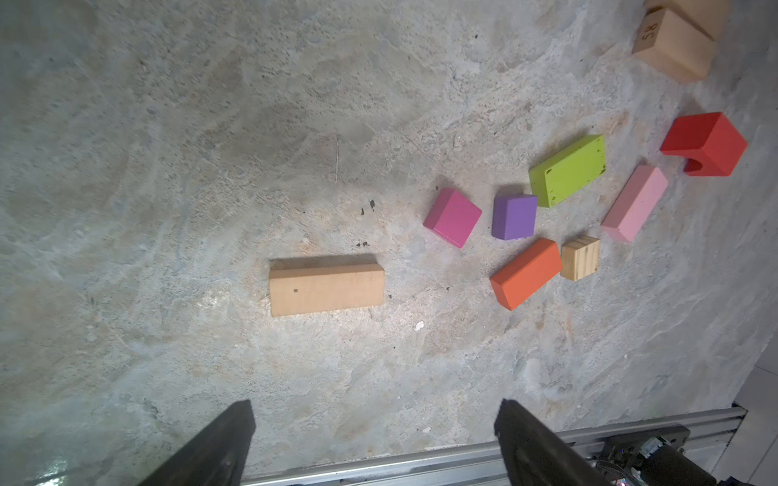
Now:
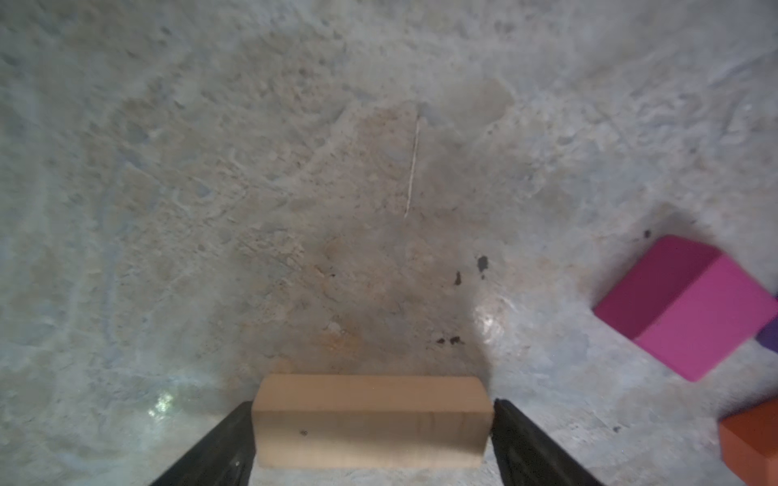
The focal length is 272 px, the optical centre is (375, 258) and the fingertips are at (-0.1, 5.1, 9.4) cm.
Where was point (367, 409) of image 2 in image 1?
[326, 274]
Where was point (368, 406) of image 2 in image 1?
[326, 274]
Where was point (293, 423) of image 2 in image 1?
[290, 285]
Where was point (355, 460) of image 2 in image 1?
[322, 305]
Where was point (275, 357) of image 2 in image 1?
[274, 260]
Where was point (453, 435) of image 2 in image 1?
[367, 286]
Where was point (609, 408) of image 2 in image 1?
[441, 276]
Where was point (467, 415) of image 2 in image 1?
[373, 274]
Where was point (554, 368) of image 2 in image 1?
[412, 256]
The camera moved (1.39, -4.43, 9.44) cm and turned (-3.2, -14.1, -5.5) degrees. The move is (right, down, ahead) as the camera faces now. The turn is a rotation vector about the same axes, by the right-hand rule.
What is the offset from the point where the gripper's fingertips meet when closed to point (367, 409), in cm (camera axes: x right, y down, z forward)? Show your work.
Same point in image 1: (326, 274)
Lens distortion: small
Without the rotation = (326, 274) rotated by (3.2, 14.1, 5.5) degrees = (393, 257)
Disparity in y = 257 − 409 = -152 px
Pixels from centre = 257 − 258 = -1 px
Depth = (focal length × move down − pixels from centre × move ahead) / disparity = (272 × (-4.43) − (-1) × 9.44) / (-152) = (-1204.96 − (-9.44)) / (-152) = -1195.52 / (-152) = 7.9 cm
Right of the camera ≈ -0.2 cm
Down from the camera ≈ 4.0 cm
From the fingertips = (right, down, depth) − fingertips = (-0.2, 4.0, 7.9) − (-0.1, 5.1, 9.4) = (-0.1, -1.1, -1.5) cm
Would the fingertips close on that exact spot? maybe
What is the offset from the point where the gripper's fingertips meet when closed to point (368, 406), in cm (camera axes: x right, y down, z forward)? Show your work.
Same point in image 1: (326, 274)
Lens distortion: small
Without the rotation = (326, 274) rotated by (3.2, 14.1, 5.5) degrees = (393, 257)
Disparity in y = 257 − 406 = -149 px
Pixels from centre = 257 − 258 = -1 px
Depth = (focal length × move down − pixels from centre × move ahead) / disparity = (272 × (-4.43) − (-1) × 9.44) / (-149) = (-1204.96 − (-9.44)) / (-149) = -1195.52 / (-149) = 8.0 cm
Right of the camera ≈ -0.2 cm
Down from the camera ≈ 4.0 cm
From the fingertips = (right, down, depth) − fingertips = (-0.2, 4.0, 8.0) − (-0.1, 5.1, 9.4) = (-0.1, -1.1, -1.4) cm
Would the fingertips close on that exact spot? maybe
